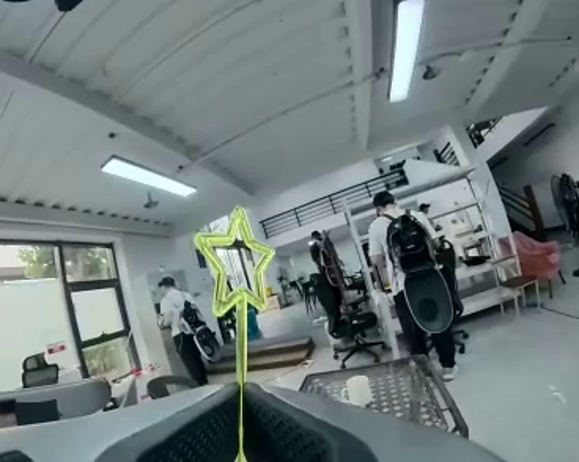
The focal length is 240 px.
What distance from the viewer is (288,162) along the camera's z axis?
140.94 inches

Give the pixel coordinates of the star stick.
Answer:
[241,283]

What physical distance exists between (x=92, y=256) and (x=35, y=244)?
87.1 centimetres

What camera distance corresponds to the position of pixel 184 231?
4.184 m

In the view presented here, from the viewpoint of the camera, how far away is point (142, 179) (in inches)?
78.24

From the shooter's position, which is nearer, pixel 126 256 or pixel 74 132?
pixel 74 132

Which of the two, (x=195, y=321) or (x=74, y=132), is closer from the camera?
(x=74, y=132)

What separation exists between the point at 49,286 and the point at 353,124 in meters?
4.496

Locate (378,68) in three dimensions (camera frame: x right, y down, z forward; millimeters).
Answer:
(919, -1628, 2189)

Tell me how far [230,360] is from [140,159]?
310.5 centimetres

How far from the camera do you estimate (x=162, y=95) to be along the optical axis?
162.8 centimetres

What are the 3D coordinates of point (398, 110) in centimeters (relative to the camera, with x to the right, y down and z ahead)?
(148.0, -162.1, 303.8)

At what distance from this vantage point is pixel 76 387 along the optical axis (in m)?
0.104

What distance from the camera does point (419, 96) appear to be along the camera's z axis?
2.818m

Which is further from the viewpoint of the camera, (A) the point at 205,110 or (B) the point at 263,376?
(B) the point at 263,376

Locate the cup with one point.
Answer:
[359, 388]

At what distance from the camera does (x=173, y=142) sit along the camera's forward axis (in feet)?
7.003

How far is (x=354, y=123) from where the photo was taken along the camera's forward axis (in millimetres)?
3094

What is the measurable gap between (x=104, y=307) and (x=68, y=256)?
0.912m
